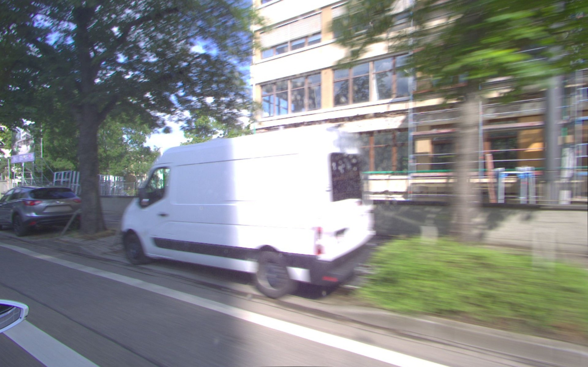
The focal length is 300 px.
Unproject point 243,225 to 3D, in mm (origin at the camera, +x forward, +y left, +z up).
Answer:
(4657, 784, -547)

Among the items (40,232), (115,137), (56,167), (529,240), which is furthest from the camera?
(115,137)

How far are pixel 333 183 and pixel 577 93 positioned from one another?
443 centimetres

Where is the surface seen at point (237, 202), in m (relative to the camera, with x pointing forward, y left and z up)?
(4.75, 0.90, -0.21)

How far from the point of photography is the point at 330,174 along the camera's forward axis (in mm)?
5634

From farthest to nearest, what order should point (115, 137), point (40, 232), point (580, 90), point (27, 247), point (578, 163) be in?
point (115, 137), point (578, 163), point (40, 232), point (27, 247), point (580, 90)

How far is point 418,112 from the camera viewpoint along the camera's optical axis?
4.29 m

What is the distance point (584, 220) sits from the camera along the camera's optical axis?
6.27 meters

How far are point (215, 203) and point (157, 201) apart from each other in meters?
1.57

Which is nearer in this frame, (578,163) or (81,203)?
(81,203)

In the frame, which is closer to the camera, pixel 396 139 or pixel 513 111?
pixel 513 111

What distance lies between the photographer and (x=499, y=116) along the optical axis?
14.6m

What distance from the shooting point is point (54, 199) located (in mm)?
11189

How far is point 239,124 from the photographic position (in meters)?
9.68

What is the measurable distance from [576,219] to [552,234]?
522mm

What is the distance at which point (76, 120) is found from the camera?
943cm

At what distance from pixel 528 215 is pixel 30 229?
16840 millimetres

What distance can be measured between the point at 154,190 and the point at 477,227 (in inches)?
290

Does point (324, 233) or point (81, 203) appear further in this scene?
point (81, 203)

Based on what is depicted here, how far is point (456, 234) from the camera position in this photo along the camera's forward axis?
7545mm

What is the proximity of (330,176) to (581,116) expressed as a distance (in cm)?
1431

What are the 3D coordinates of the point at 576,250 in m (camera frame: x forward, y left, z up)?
(6.35, -5.97, -1.25)

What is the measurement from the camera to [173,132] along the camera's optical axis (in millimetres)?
12922
